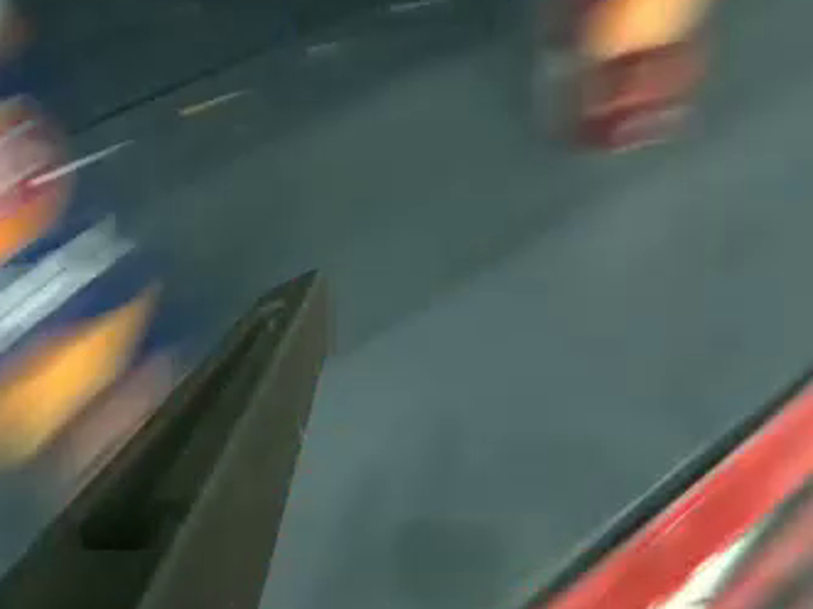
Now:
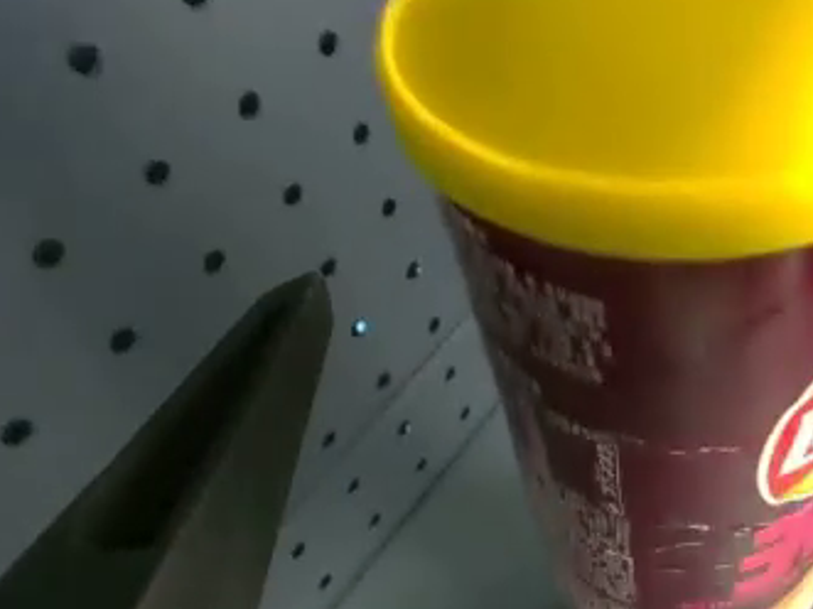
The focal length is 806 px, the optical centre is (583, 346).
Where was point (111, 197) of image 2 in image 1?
out of view
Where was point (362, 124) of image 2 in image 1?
out of view
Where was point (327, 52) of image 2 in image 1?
out of view
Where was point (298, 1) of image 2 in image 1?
out of view
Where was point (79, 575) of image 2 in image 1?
on the gripper
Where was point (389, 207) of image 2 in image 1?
out of view
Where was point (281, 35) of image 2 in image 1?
out of view
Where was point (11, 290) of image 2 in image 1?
out of view
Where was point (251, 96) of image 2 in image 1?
out of view
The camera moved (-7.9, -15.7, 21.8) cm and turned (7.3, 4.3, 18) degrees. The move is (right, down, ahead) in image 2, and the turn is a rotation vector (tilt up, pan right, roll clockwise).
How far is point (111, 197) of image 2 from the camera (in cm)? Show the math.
Same point in image 1: out of view, so can't triangulate
Depth by eye ≈ 16.8 cm
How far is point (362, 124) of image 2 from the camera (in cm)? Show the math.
Same point in image 1: out of view, so can't triangulate
Depth by eye ≈ 21.8 cm
